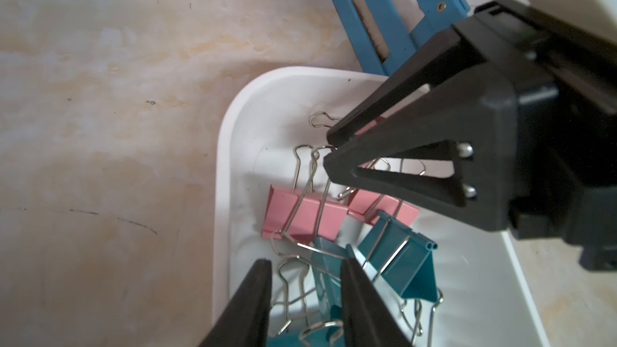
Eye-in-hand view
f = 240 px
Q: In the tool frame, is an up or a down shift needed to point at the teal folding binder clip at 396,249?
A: down
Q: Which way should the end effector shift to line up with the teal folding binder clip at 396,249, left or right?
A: right
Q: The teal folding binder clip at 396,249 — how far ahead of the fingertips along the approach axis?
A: ~3.7 centimetres
